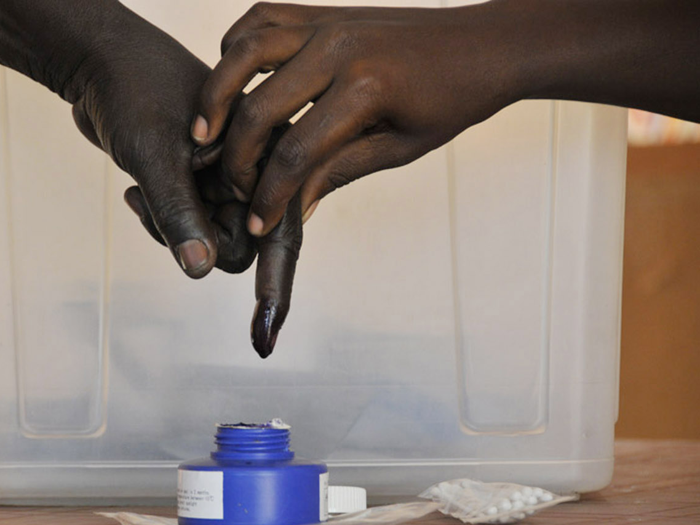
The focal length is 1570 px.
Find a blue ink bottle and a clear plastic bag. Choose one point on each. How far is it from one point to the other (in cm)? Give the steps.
Blue ink bottle: pixel (253, 482), depth ≈ 66.8 cm
Clear plastic bag: pixel (490, 501), depth ≈ 70.6 cm
Difference across the image ≈ 10.6 cm
Depth difference = 70.6 - 66.8 = 3.8 cm
Total distance = √(difference across the image² + depth difference²) = √(10.6² + 3.8²) = 11.3 cm
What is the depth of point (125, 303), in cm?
82.0
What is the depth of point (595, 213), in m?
0.809
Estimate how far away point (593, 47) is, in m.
0.723
